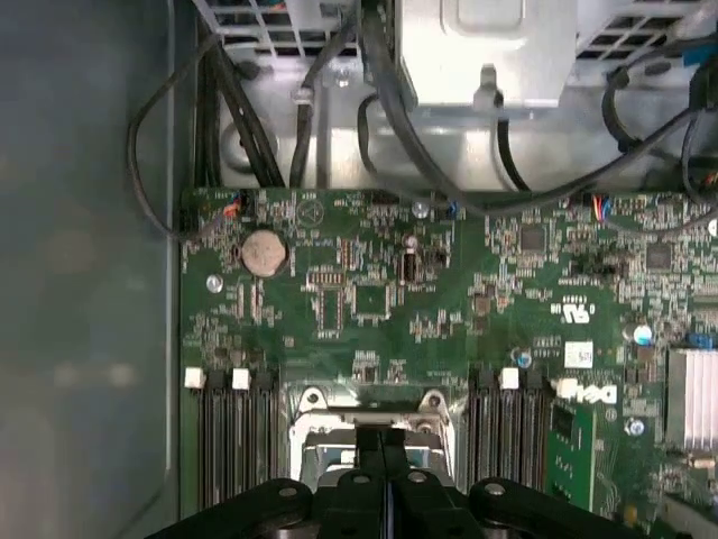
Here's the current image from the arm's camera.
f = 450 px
Input: how far away is the spot at (426, 264) from the camera in this shot
In inches, please. Number only.
Output: 8.0
Input: What's the distance from my viewpoint to the motherboard at (360, 302)? In inches, please. Number only.
Output: 8.1
Input: Camera distance of the spot at (717, 330)? In inches, please. Number only.
Output: 8.0
